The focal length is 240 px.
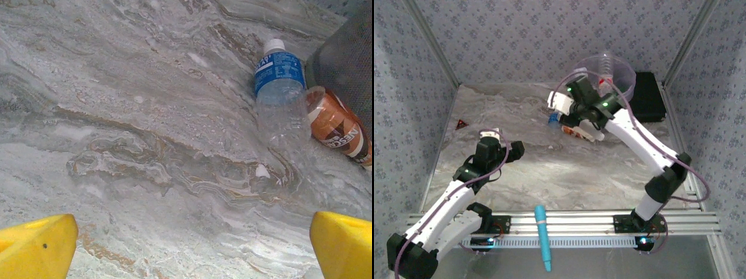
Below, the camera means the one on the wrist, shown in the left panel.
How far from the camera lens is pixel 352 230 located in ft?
0.233

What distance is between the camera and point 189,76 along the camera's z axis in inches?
12.58

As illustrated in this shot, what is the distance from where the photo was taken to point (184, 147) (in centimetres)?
27.7

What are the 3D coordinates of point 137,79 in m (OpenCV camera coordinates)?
(-0.059, -0.075, 0.291)

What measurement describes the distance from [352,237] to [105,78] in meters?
0.272

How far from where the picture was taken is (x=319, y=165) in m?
0.340

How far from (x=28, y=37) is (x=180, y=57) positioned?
181 mm

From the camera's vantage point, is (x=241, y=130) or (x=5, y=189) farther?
(x=241, y=130)

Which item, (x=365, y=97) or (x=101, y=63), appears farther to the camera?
(x=365, y=97)

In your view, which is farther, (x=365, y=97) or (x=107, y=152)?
(x=365, y=97)

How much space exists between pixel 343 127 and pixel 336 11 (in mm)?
405

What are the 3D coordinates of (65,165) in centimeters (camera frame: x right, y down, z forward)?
(-11.6, 2.6, 22.7)

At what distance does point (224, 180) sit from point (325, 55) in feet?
0.917

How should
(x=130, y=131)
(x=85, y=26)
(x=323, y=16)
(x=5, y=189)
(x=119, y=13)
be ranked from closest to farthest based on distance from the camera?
(x=5, y=189), (x=130, y=131), (x=85, y=26), (x=119, y=13), (x=323, y=16)

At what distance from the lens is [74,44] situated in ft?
0.919

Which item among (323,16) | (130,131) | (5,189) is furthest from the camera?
(323,16)

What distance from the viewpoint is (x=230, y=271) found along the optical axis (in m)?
0.241

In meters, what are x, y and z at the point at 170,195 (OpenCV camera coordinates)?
(-0.017, 0.060, 0.250)

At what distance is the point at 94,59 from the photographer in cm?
28.1

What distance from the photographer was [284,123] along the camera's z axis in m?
0.279

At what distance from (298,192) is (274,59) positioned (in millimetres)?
181

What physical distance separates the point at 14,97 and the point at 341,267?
11.25 inches

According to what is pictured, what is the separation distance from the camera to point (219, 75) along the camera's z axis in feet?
1.116
